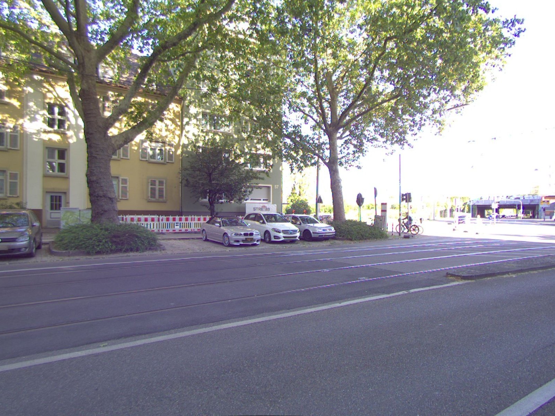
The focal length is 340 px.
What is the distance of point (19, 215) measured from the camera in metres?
12.5

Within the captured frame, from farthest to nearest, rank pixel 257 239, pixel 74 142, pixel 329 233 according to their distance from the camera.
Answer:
pixel 74 142 → pixel 329 233 → pixel 257 239

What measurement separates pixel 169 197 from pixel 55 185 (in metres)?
7.86

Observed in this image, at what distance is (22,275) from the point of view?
724 centimetres

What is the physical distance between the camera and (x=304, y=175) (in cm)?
6470

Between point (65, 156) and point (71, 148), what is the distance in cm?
67

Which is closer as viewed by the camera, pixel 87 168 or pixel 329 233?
pixel 87 168

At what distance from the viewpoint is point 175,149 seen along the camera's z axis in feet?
90.7

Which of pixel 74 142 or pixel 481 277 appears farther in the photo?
pixel 74 142

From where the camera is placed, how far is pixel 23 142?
21.7 metres

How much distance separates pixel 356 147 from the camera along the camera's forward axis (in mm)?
25851

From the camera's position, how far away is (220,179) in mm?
27364

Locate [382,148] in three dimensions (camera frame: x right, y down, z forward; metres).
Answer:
(8.05, -4.34, 26.47)

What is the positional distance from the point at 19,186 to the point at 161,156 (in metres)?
9.62

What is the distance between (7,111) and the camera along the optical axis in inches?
839

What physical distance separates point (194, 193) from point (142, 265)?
19.7 metres

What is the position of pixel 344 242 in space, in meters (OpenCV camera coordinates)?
(3.35, 1.67, 17.20)

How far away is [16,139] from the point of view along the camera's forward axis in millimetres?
21573

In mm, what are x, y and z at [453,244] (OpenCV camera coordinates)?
(7742, 1553, 15341)

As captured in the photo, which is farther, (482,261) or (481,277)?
(482,261)

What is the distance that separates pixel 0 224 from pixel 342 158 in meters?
21.6

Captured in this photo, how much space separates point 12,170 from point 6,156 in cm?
91

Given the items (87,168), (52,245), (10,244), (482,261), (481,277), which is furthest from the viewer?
(87,168)
